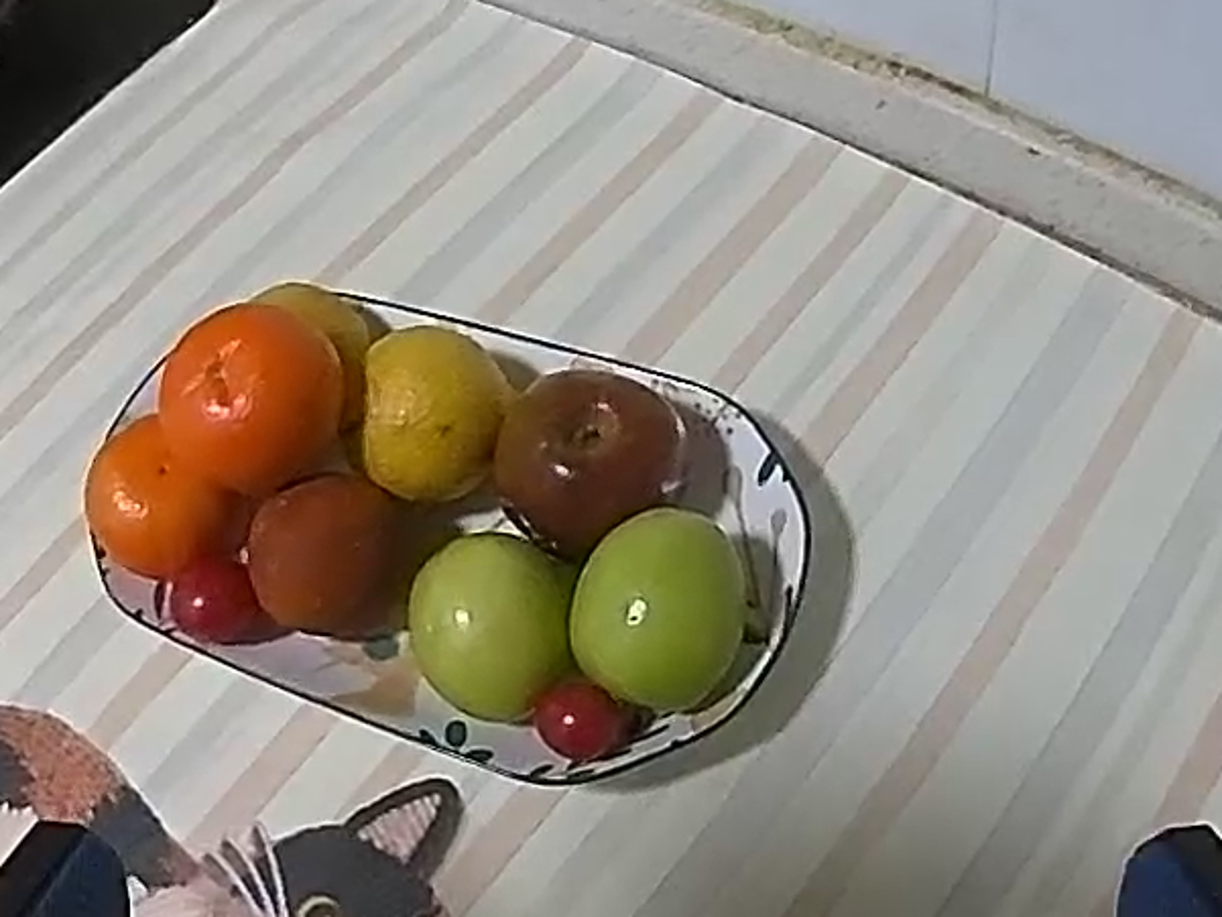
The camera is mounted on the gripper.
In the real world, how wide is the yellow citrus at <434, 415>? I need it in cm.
Something like 4.7 cm.
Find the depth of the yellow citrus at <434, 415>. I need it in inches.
16.6 in or so.
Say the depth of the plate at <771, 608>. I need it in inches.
Somewhere near 16.1 in.
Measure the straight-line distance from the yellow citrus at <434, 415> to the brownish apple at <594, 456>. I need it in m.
Just about 0.059 m.
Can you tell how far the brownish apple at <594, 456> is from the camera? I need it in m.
Estimated at 0.405 m.
